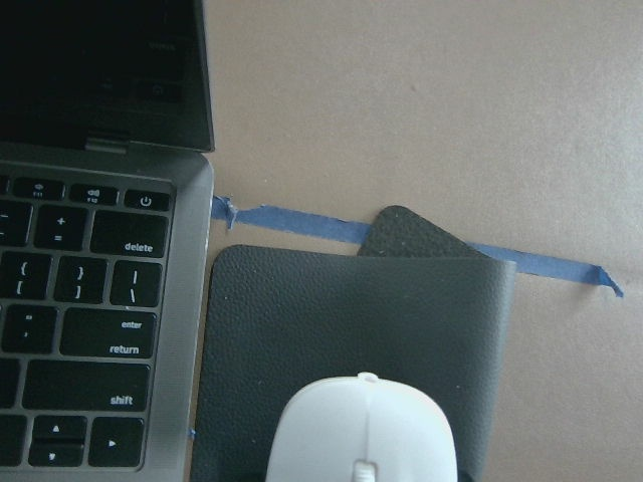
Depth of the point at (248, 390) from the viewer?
~18.4 cm.
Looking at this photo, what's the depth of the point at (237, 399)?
~18.3 cm.
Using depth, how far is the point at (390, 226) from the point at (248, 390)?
~9.2 cm.
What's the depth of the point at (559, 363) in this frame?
~21.7 cm.
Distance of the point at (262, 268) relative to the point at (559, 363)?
~14.4 cm.
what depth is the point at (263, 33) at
~21.3 cm.
